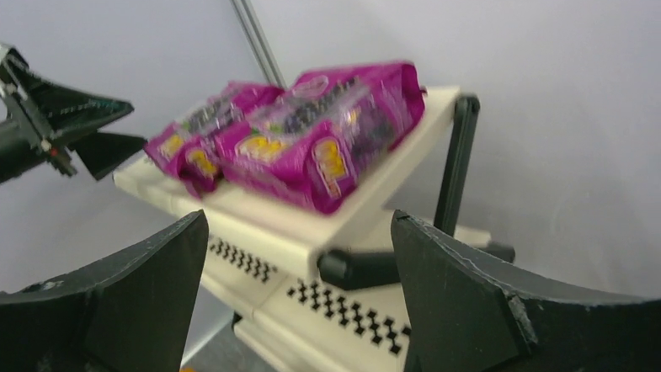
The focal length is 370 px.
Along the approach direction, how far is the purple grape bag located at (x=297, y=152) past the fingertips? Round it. 9 cm from the fingertips.
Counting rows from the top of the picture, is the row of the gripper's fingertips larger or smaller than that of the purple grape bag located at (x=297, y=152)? The row number is larger for the gripper's fingertips.
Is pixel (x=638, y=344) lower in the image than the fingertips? Yes.
